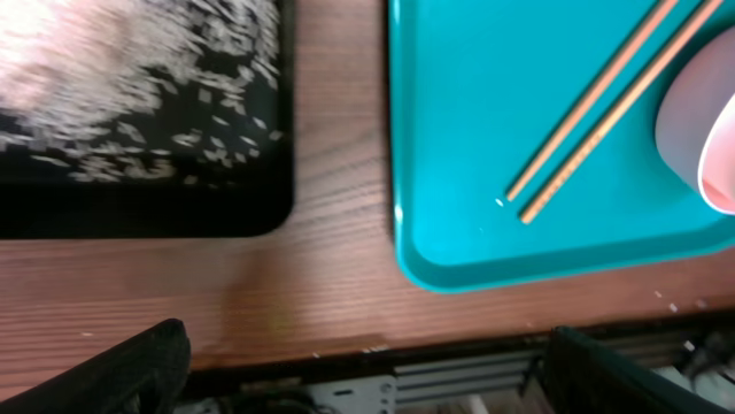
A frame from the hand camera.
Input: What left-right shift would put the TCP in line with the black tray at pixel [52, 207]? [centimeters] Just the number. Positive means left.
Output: 16.9
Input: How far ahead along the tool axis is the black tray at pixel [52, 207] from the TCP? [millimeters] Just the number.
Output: 107
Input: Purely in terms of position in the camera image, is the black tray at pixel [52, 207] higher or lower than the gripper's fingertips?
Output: higher
